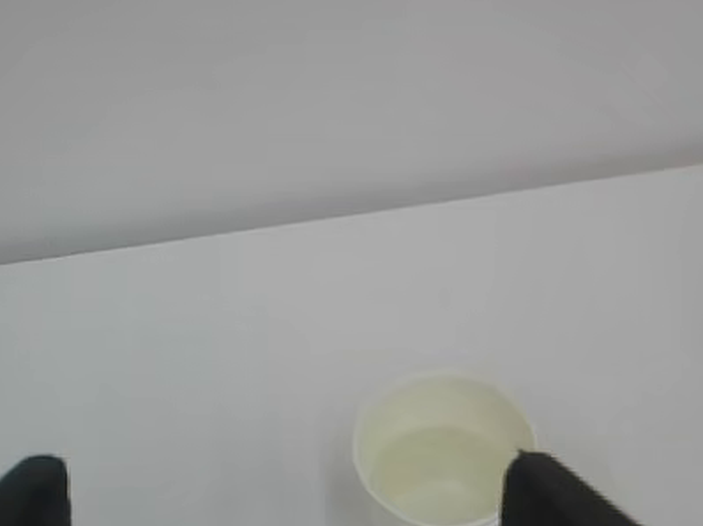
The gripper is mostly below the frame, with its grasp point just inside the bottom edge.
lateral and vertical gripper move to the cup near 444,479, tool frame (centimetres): 8 right, then 16 down
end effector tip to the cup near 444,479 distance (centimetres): 31
